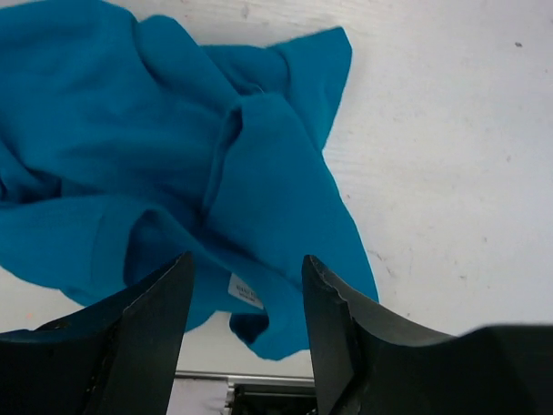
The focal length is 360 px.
the teal cloth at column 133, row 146 left-right relation to gripper	left
tool tip to the teal cloth along axis	53 mm
